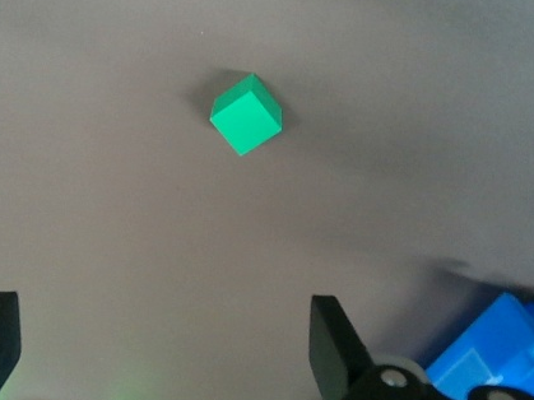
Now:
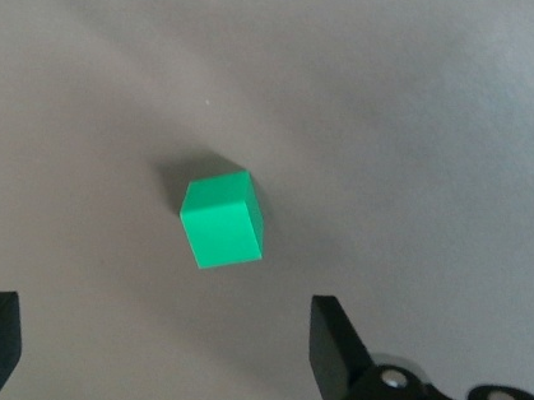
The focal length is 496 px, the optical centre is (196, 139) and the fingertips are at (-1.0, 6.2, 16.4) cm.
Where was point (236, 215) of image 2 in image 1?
[250, 103]
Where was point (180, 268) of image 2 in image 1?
[227, 162]
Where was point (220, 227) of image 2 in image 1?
[243, 117]
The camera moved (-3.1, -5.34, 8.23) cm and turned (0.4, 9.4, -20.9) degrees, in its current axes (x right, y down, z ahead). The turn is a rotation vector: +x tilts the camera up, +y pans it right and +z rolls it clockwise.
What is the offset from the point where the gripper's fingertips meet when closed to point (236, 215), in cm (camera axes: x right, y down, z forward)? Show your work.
Match in image 1: (250, 103)
Lens distortion: small
Corrected for the turn = (250, 103) rotated by (-0.4, -9.4, 20.9) degrees = (179, 113)
Parallax in y = 113 - 215 = -102 px
Pixels from centre = 113 - 139 = -26 px
Depth = (focal length * move down - pixels from centre * move ahead) / parallax = (496 * (-5.34) - (-26) * 8.23) / (-102) = (-2648.64 - (-213.98)) / (-102) = -2434.66 / (-102) = 23.9 cm
Right of the camera = (x - centre x) * depth / focal length = (236 - 196) * 23.9 / 496 = 1.9 cm
Down from the camera = (y - centre y) * depth / focal length = (215 - 139) * 23.9 / 496 = 3.7 cm
Offset = (right, down, depth) - fingertips = (1.9, 3.7, 23.9) - (-1.0, 6.2, 16.4) = (2.9, -2.5, 7.5) cm
If I closed now, would that point be between the fingertips? no
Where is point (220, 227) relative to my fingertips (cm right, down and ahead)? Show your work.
Match in image 1: (243, 117)
Lens distortion: small
Corrected for the turn = (243, 117) rotated by (-0.4, -9.4, 20.9) degrees = (167, 124)
Parallax in y = 124 - 227 = -103 px
Pixels from centre = 124 - 139 = -15 px
Depth = (focal length * move down - pixels from centre * move ahead) / parallax = (496 * (-5.34) - (-15) * 8.23) / (-103) = (-2648.64 - (-123.45)) / (-103) = -2525.19 / (-103) = 24.5 cm
Right of the camera = (x - centre x) * depth / focal length = (220 - 196) * 24.5 / 496 = 1.2 cm
Down from the camera = (y - centre y) * depth / focal length = (227 - 139) * 24.5 / 496 = 4.3 cm
Offset = (right, down, depth) - fingertips = (1.2, 4.3, 24.5) - (-1.0, 6.2, 16.4) = (2.2, -1.9, 8.1) cm
If I closed now, would that point be between the fingertips? no
